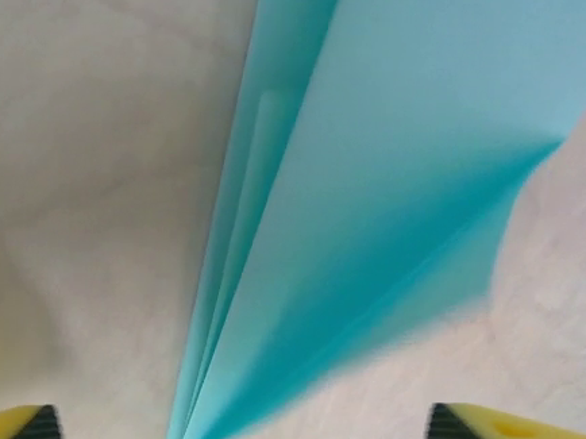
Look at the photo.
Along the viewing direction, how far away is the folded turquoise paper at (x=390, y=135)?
11.4 centimetres
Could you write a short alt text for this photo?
A folded turquoise sheet lies on a pale, mottled surface, with yellow-and-black gripper tips at the bottom corners.
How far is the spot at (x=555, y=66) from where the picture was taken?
13.0 centimetres
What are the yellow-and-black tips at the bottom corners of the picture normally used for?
Gripping and picking things up
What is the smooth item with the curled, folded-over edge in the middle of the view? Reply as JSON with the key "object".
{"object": "folded sheet, probably paper"}
